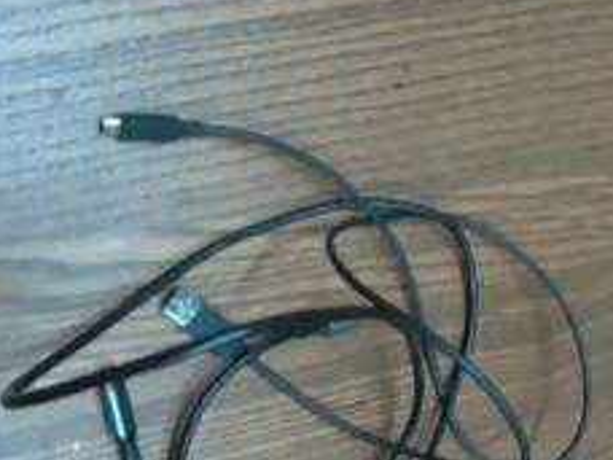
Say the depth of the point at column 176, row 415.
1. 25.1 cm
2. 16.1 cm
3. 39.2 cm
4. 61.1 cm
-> 3. 39.2 cm
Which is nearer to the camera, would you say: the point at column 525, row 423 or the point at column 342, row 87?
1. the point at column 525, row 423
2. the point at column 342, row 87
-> 2. the point at column 342, row 87
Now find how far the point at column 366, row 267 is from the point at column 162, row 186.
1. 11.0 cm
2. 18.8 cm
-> 1. 11.0 cm
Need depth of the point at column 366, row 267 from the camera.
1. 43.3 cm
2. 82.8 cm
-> 1. 43.3 cm
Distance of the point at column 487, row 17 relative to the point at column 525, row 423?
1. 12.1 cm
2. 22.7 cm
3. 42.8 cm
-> 2. 22.7 cm
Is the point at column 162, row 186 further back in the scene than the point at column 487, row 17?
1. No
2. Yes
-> 1. No
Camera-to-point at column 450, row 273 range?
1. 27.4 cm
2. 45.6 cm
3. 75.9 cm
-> 2. 45.6 cm
